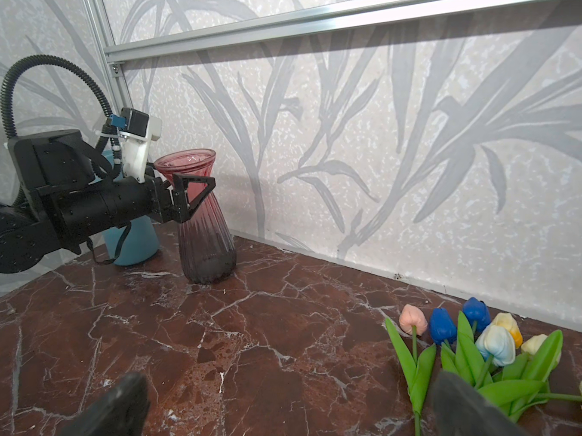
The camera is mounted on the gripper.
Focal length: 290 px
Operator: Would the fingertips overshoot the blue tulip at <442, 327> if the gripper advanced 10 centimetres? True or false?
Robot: False.
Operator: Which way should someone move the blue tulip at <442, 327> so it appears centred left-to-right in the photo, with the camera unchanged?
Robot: Left.
